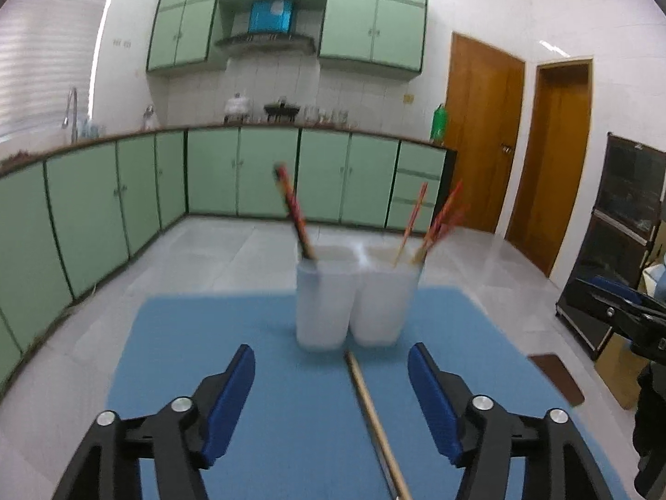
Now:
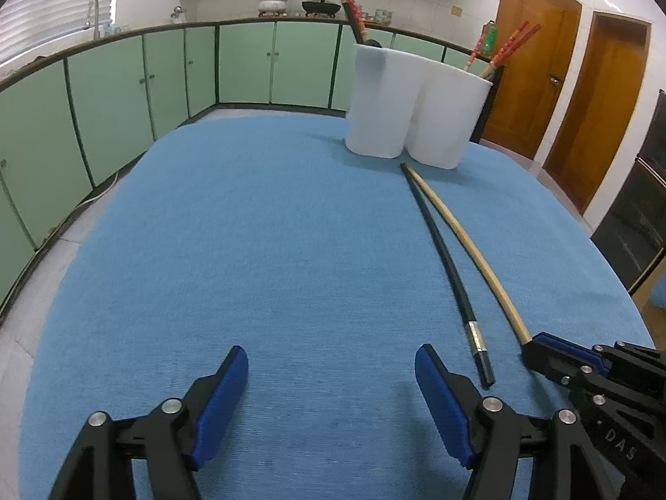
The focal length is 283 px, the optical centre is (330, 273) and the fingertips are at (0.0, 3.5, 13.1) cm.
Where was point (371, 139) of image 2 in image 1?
[316, 335]
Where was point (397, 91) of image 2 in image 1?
[334, 304]
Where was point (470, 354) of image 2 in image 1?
out of view
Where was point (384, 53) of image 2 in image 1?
[318, 274]
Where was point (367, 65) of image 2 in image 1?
[305, 280]
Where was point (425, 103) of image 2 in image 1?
[361, 301]
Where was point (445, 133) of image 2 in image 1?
[383, 318]
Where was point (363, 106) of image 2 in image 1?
[306, 310]
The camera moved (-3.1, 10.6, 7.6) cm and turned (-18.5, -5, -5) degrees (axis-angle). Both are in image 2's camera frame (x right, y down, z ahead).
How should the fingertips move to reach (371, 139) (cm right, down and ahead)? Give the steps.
Same point in image 1: (316, 335)
Lens distortion: too large to triangulate
Estimated depth ≈ 26.7 cm
Right of the camera ≈ 4.2 cm
Down from the camera ≈ -13.9 cm
From the fingertips = (right, down, depth) - fingertips = (4.2, -13.9, 26.7) - (0.0, 3.5, 13.1) = (4.2, -17.4, 13.6) cm
Between the fingers? no
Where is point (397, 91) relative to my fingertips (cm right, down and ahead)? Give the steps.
Same point in image 1: (334, 304)
Lens distortion: too large to triangulate
Estimated depth ≈ 22.3 cm
Right of the camera ≈ 6.4 cm
Down from the camera ≈ -17.4 cm
From the fingertips = (right, down, depth) - fingertips = (6.4, -17.4, 22.3) - (0.0, 3.5, 13.1) = (6.4, -20.9, 9.2) cm
Between the fingers? no
